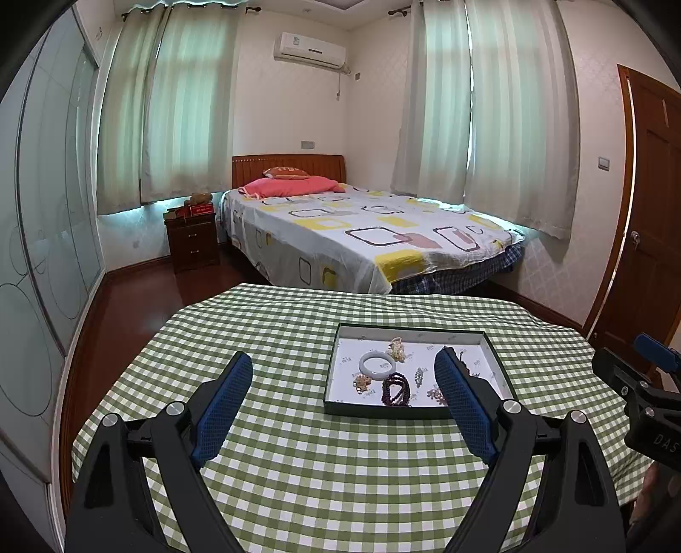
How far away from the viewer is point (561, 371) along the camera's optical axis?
1.397ft

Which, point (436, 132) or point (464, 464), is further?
point (436, 132)

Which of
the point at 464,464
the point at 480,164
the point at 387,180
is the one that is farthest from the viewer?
the point at 387,180

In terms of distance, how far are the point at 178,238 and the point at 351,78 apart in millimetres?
2629

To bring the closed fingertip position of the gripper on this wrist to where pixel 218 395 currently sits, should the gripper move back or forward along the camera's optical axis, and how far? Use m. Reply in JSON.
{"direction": "back", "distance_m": 0.048}

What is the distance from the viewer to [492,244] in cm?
131.0

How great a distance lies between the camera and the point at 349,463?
294 millimetres

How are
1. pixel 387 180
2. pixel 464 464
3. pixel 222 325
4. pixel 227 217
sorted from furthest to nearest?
pixel 387 180
pixel 227 217
pixel 222 325
pixel 464 464

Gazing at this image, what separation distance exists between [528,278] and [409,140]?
1.538m

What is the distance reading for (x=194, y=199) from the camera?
6.194 feet

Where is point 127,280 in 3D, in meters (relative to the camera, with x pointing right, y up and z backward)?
(-1.959, 0.037, -1.762)

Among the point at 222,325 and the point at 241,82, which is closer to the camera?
the point at 222,325

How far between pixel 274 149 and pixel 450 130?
5.756ft

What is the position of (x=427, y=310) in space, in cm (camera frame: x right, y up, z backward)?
(22.9, -7.1, -69.6)

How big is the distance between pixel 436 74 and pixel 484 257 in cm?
166.4

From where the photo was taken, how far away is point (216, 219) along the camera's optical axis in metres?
2.256

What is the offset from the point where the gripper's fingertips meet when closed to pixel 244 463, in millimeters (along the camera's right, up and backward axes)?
(-137, -210, -146)

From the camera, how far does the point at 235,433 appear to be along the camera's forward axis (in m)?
0.320

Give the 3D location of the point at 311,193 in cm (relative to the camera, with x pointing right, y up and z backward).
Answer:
(-29.5, 81.3, -222.8)

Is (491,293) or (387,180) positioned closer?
(491,293)

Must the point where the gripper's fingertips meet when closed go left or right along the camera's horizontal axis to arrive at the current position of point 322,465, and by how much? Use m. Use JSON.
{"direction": "left", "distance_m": 0.029}

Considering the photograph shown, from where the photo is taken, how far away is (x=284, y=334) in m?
0.550

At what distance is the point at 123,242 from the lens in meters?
1.762

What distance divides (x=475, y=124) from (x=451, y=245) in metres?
1.236

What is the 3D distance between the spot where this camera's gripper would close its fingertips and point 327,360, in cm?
37.3

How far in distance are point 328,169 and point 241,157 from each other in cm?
104.5

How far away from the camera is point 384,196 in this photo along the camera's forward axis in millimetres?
2278
